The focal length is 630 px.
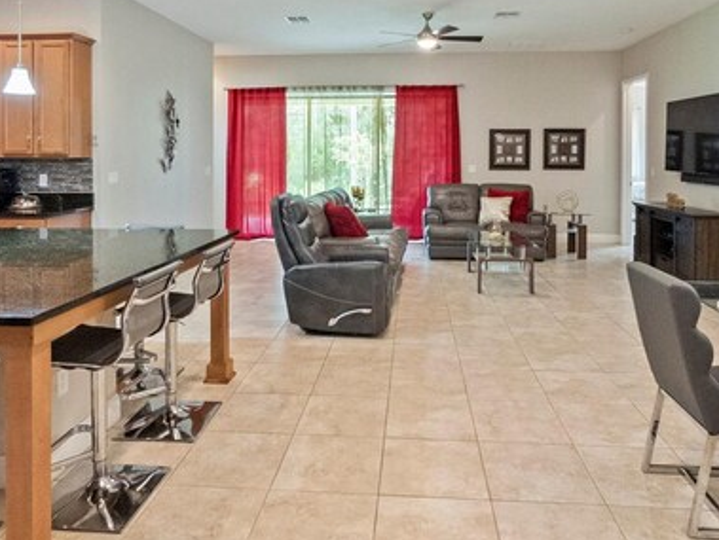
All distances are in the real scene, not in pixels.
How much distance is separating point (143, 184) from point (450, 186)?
439 cm

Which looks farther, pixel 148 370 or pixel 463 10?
pixel 463 10

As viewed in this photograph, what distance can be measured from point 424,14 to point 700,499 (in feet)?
19.5

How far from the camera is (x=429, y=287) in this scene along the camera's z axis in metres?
6.76

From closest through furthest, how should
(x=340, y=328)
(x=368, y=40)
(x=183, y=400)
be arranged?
1. (x=183, y=400)
2. (x=340, y=328)
3. (x=368, y=40)

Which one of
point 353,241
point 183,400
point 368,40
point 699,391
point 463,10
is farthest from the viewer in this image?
point 368,40

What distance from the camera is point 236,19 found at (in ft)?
24.0

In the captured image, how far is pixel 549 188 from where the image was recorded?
32.5 ft

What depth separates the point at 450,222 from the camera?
29.6 ft

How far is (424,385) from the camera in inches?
150

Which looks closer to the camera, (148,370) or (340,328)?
(148,370)

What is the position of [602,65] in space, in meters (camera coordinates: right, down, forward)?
(3.82, -3.23, 9.52)

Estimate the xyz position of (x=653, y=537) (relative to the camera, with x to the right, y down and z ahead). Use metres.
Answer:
(1.05, 0.94, 2.28)

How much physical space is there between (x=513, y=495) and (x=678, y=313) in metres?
1.00

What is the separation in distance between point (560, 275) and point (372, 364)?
3905 millimetres

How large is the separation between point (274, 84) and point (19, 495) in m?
8.91

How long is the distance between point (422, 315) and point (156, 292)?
3.30 meters

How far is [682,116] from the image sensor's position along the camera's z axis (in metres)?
7.17

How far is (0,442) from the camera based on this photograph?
8.92 ft

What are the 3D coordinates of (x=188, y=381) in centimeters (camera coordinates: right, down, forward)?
(-102, 66, 390)

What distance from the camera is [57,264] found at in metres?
2.68

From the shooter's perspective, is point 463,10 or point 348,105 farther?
point 348,105

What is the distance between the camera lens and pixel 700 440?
9.96 feet
